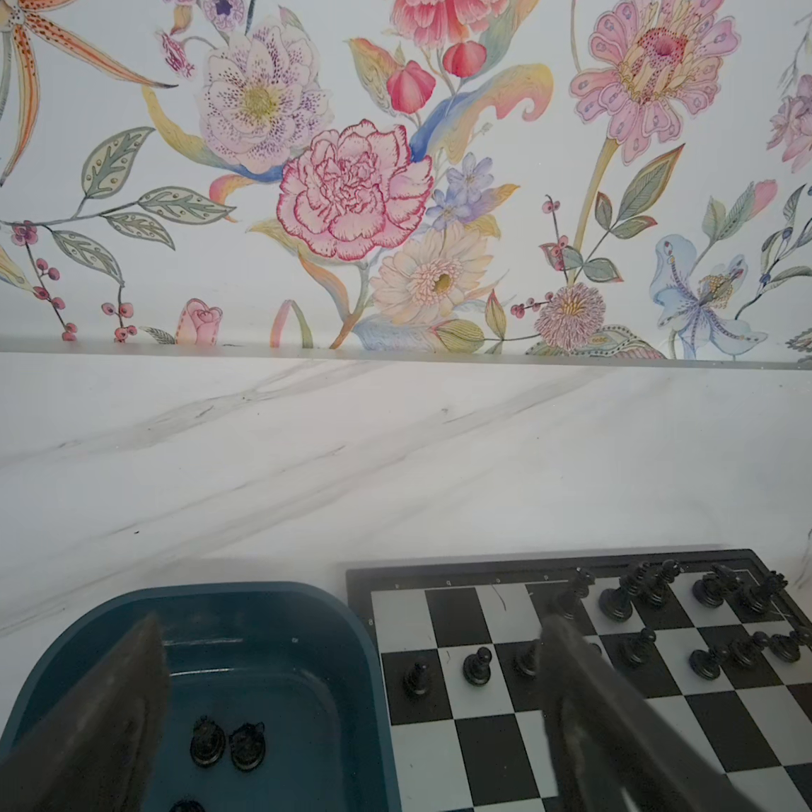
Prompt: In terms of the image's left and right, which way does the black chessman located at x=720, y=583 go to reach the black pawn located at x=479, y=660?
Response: left

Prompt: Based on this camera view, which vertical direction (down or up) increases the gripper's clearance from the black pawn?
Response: up

